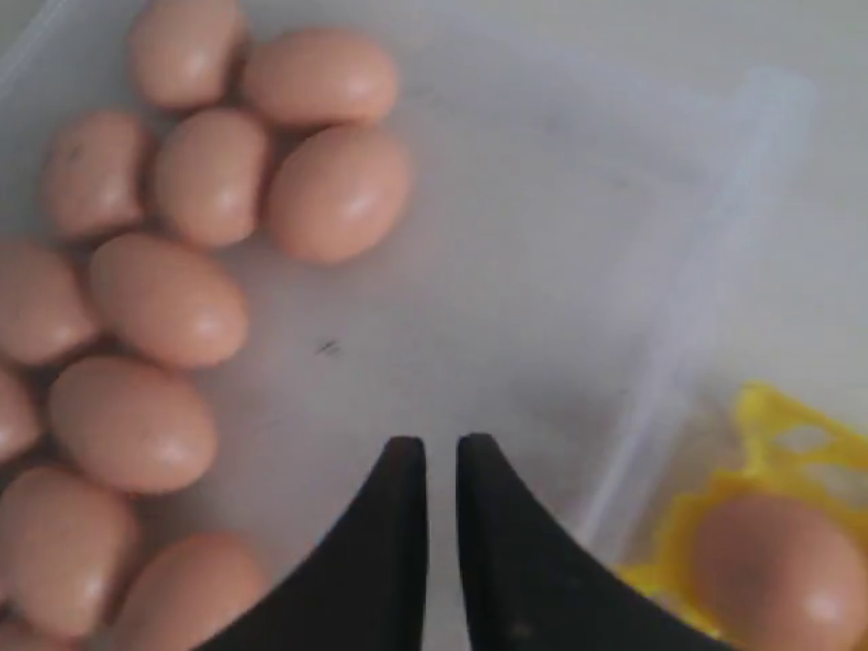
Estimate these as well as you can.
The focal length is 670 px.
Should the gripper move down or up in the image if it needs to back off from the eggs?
down
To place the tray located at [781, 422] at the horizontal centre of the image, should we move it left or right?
left
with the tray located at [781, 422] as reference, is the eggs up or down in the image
up
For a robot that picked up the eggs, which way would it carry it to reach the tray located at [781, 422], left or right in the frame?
right
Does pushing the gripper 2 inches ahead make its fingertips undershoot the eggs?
yes
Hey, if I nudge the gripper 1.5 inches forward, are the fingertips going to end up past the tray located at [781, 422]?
no
